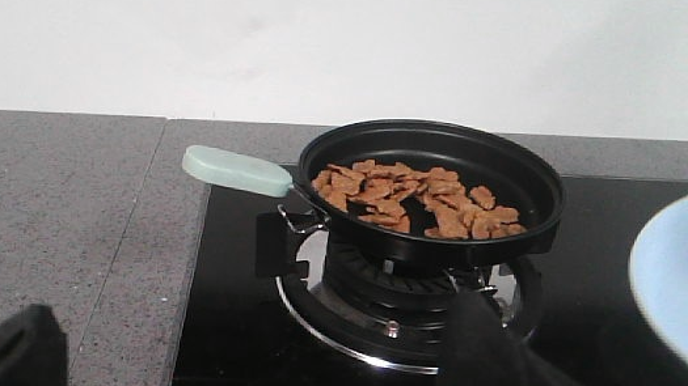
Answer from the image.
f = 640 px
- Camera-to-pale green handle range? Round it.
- 35 centimetres
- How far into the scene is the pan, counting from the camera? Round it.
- 44 centimetres
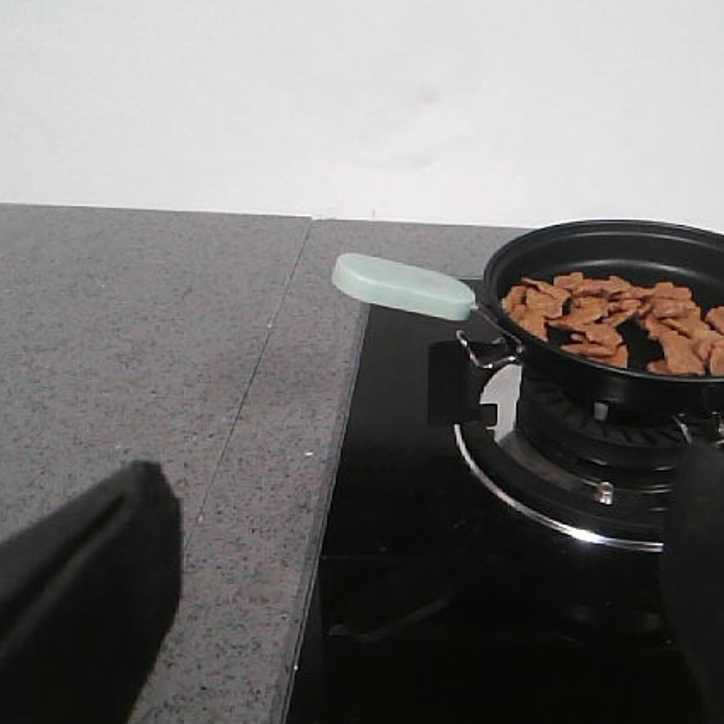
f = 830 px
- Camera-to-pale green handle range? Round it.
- 35 centimetres
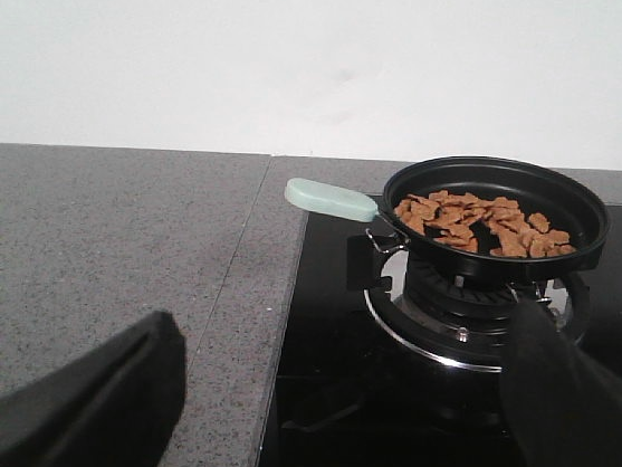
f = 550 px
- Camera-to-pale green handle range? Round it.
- 35 centimetres
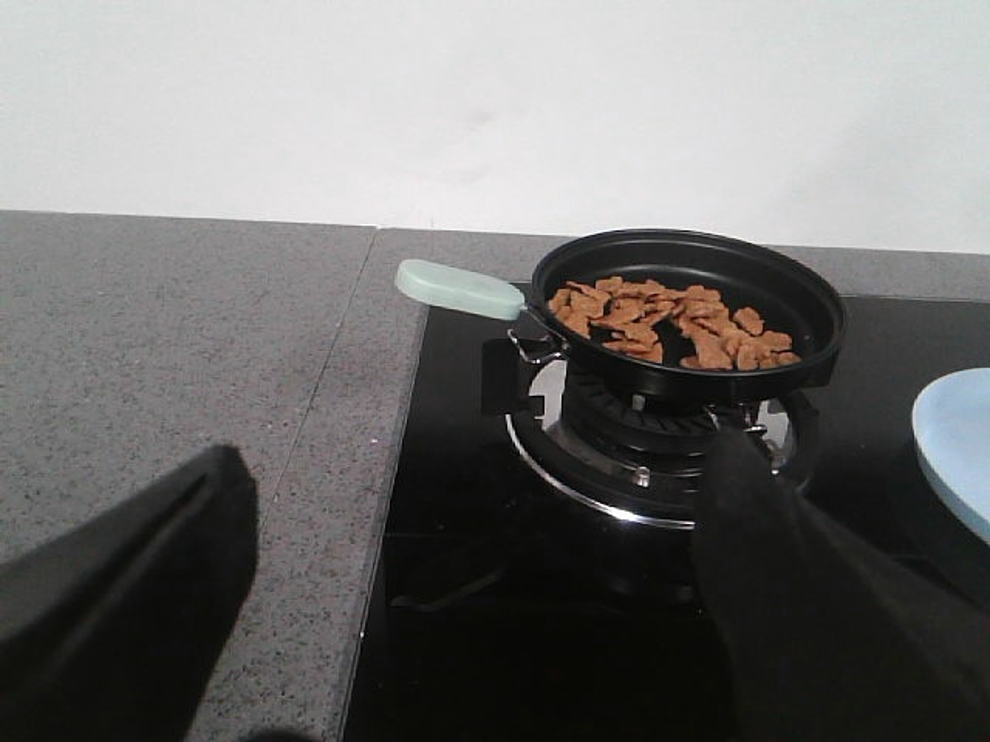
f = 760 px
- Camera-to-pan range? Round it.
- 44 centimetres
